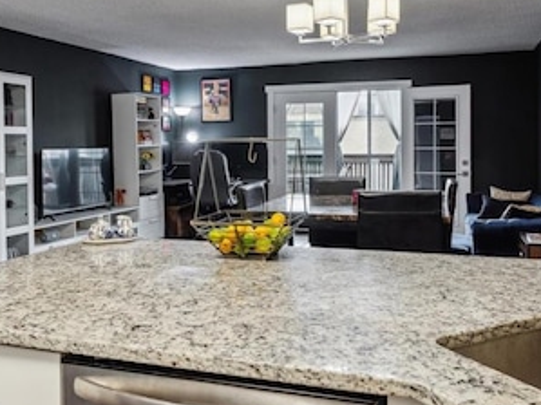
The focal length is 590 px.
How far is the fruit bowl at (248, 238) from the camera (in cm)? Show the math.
Edge pixels: (199, 234), (294, 225)
Actual size ~ 30.1 cm
Apparent size = sqrt((294 - 199)**2 + (234 - 225)**2) = 95 px
Distance = focal length * actual size / apparent size = 590 * 30.1 / 95 = 186.9 cm
